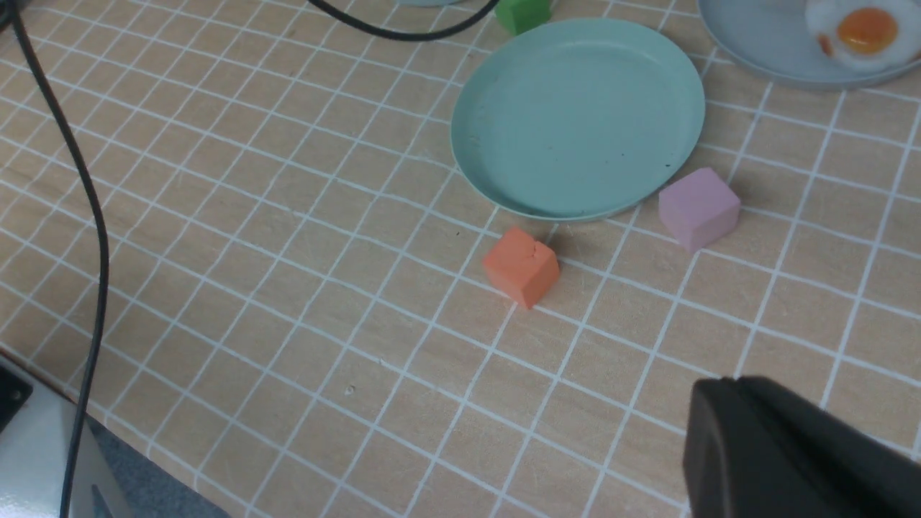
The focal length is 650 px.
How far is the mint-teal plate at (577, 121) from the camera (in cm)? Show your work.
Physical size ≈ 18.8 cm
Opposite edges: (452, 120), (703, 120)
Size in pixels = 703 − 452 = 251 px
Depth = focal length × physical size ÷ size in pixels = 650 × 18.8 ÷ 251 = 48.7 cm
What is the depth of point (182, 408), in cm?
47.4
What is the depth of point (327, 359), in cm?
46.4
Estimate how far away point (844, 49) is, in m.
0.47
